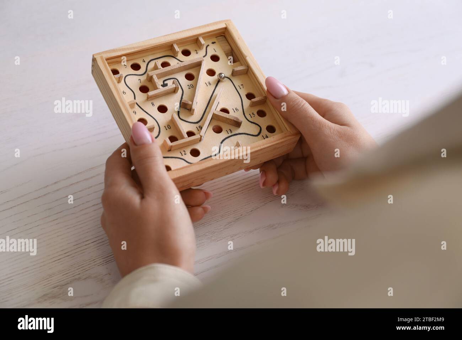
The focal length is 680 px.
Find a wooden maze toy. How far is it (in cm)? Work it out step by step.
Pixel: (195, 101)
Endpoints: (97, 53), (291, 150)
Size in pixels = √((291 − 97)² + (150 − 53)²) = 217 px
Actual size ≈ 15.5 cm
Depth = focal length × actual size ÷ size in pixels = 680 × 15.5 ÷ 217 = 48.6 cm
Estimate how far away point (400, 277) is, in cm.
29.9
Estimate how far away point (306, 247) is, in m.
0.311
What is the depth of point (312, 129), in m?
0.483
